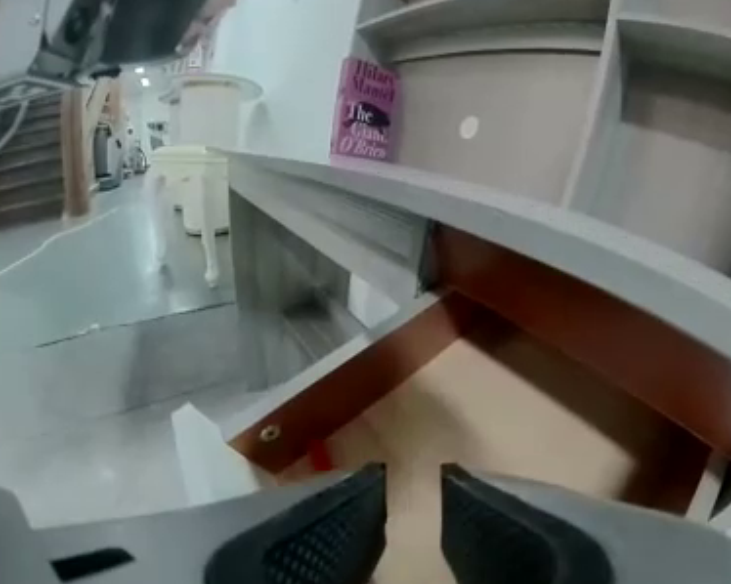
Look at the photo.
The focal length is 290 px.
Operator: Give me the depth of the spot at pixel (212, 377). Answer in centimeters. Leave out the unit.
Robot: 89.2
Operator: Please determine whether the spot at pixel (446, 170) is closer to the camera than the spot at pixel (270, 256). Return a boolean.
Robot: true
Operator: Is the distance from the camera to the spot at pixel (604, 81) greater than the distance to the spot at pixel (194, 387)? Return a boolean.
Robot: false
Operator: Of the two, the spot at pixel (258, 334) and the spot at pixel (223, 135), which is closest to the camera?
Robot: spot at pixel (258, 334)
